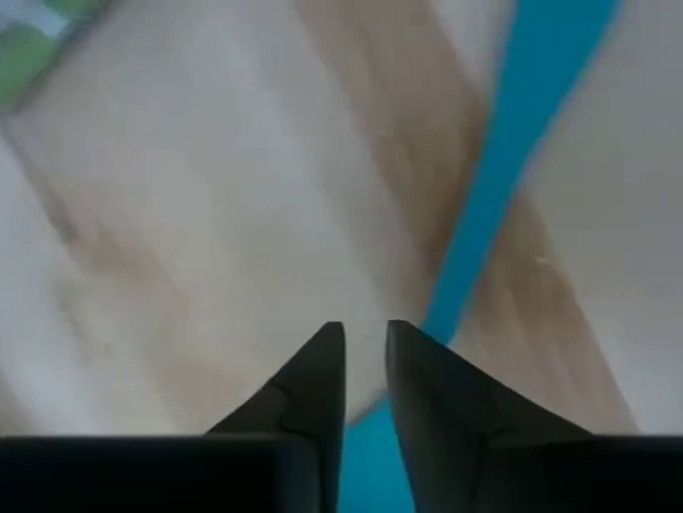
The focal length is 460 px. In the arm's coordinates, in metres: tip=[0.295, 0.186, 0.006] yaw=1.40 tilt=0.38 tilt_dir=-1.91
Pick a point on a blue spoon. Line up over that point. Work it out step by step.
Blue spoon: pixel (519, 157)
Where the gripper would land: (389, 317)
Error right in the image ≈ 0.028 m
Error up in the image ≈ 0.042 m
Image right, in the arm's axes = (cos(yaw), sin(yaw)) = (cos(1.40), sin(1.40)) = (0.170, 0.985)
Image up, in the arm's axes = (-sin(yaw), cos(yaw)) = (-0.985, 0.170)
Move = error right × image right + error up × image up = 0.028 × (0.170, 0.985) + 0.042 × (-0.985, 0.170) = (-0.037, 0.035) m
Target = tip + move = (0.295, 0.186) + (-0.037, 0.035) = (0.258, 0.221) m
Distance to move = √((-0.037)² + 0.035²) = 0.051 m
Lined up before moving (within 0.02 m)? 0.051 ≥ 0.02, so no
